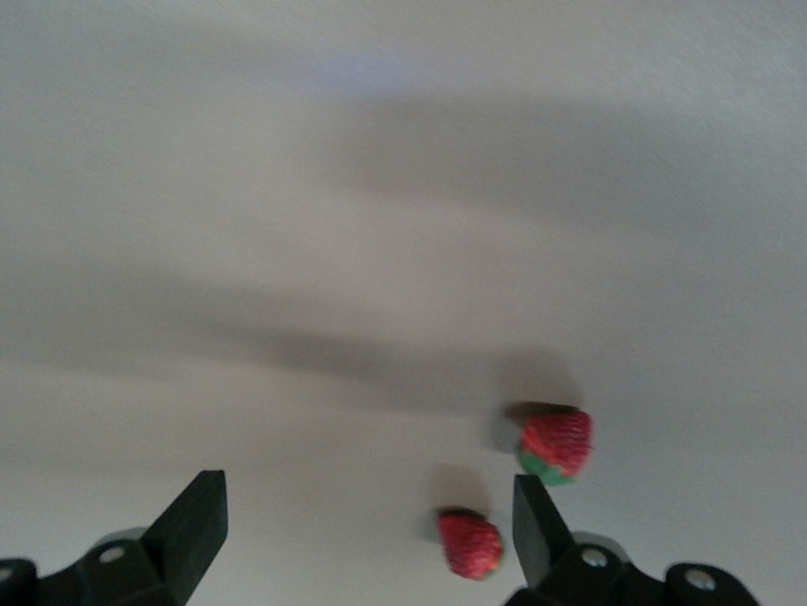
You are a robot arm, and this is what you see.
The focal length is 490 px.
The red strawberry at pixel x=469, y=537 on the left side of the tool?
no
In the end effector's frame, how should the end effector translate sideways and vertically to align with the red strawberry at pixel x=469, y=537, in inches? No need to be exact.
right 2 in / down 3 in
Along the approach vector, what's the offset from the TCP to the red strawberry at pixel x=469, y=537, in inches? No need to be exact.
approximately 3 in
